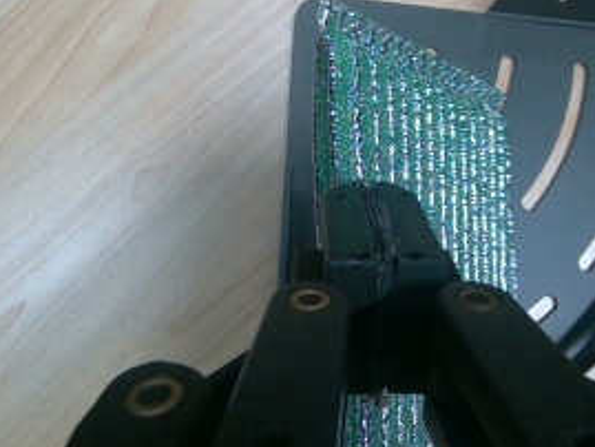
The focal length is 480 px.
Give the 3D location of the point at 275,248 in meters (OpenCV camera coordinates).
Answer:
(-0.010, 0.011, 0.221)

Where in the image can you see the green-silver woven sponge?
(425, 151)

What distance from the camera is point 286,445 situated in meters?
0.051

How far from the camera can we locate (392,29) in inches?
9.31

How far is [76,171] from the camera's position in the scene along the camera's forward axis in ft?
0.722

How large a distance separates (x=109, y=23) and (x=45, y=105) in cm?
4.9

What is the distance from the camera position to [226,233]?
0.221m

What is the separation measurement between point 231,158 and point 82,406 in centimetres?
12.4

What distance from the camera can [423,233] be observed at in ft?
0.294

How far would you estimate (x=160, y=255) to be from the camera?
218mm

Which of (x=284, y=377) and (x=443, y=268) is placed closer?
(x=284, y=377)

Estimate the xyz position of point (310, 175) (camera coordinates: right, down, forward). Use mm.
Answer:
(7, -22, 225)

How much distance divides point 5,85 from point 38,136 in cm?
2.9

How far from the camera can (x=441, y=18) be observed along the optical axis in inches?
9.43

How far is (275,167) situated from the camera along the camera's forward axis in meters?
0.226

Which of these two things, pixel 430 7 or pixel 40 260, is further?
pixel 430 7

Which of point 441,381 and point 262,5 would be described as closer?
point 441,381

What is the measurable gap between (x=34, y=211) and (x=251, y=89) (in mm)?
111
